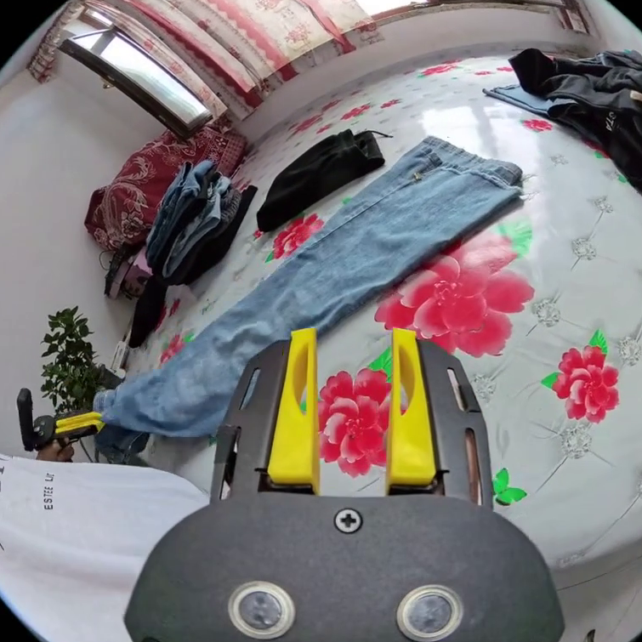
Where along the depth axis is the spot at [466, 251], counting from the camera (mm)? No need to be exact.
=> That's 275 millimeters.
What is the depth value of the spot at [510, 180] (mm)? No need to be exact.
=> That's 267 millimeters.
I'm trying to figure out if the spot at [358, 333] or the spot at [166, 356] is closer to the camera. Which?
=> I'd say the spot at [358, 333].
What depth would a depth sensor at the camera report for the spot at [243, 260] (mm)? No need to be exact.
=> It's about 637 millimeters away.
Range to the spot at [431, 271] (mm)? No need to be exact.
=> Depth: 294 millimeters.
